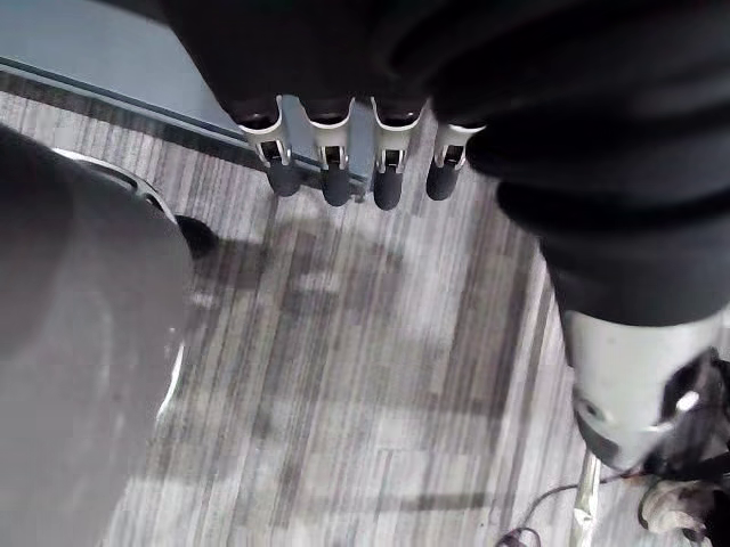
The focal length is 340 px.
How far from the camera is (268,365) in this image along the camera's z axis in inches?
23.28

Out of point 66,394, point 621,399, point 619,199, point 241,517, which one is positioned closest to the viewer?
point 619,199

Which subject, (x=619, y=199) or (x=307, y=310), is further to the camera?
(x=307, y=310)

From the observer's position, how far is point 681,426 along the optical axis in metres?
0.908

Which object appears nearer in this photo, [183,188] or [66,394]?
[66,394]

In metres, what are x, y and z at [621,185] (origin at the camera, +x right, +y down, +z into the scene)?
(0.043, -0.017, 0.061)

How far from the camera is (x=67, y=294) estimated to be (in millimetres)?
145

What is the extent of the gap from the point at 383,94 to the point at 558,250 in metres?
0.055

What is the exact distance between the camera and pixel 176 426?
0.552 metres

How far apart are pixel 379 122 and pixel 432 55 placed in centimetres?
6.8

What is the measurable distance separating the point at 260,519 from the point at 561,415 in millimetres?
657

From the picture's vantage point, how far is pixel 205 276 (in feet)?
1.825

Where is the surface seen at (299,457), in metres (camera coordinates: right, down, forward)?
(-0.134, 0.306, 0.613)

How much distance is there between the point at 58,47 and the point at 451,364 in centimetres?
72.6

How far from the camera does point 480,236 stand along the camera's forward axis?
0.710 m

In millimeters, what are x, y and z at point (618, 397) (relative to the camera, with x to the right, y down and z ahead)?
(76, 36, 109)

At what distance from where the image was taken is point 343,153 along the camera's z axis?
144 millimetres

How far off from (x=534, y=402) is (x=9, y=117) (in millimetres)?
1027

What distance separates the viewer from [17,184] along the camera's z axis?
12.3cm

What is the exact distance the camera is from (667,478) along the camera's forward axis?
886 mm

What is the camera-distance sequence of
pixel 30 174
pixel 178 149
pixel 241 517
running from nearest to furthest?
pixel 30 174, pixel 178 149, pixel 241 517

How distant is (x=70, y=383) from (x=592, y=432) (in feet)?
0.718

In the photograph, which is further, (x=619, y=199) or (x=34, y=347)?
(x=34, y=347)
